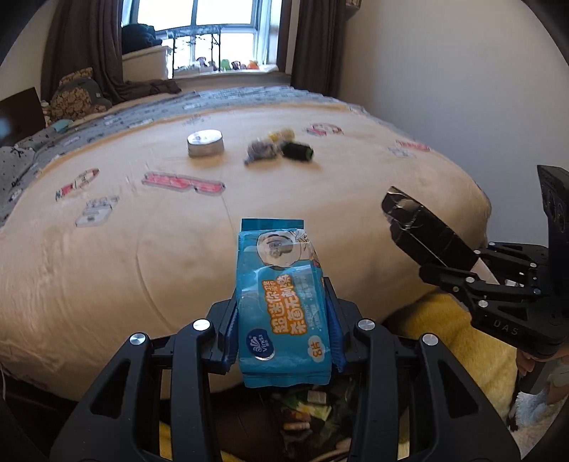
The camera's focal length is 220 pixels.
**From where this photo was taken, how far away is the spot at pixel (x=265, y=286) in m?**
The depth of the spot at pixel (x=265, y=286) is 0.10 metres.

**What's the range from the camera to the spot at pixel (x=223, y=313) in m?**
The photo places the spot at pixel (x=223, y=313) at a depth of 0.08 metres.

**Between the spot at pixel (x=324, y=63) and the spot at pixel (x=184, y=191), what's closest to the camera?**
When the spot at pixel (x=324, y=63) and the spot at pixel (x=184, y=191) are compared by distance to the camera, the closer is the spot at pixel (x=184, y=191).

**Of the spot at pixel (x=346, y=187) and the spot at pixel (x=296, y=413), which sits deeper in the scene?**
Ranking the spot at pixel (x=346, y=187) and the spot at pixel (x=296, y=413) by depth, the farther comes out as the spot at pixel (x=296, y=413).

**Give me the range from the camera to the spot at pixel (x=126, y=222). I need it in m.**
The camera sees the spot at pixel (x=126, y=222) at a depth of 0.21 metres.

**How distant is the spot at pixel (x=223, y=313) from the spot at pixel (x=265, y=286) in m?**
The real-world distance between the spot at pixel (x=265, y=286) and the spot at pixel (x=223, y=313) is approximately 0.02 metres.

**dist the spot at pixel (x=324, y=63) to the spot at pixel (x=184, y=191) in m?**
A string stretched from the spot at pixel (x=324, y=63) to the spot at pixel (x=184, y=191) would measure 1.84 metres.

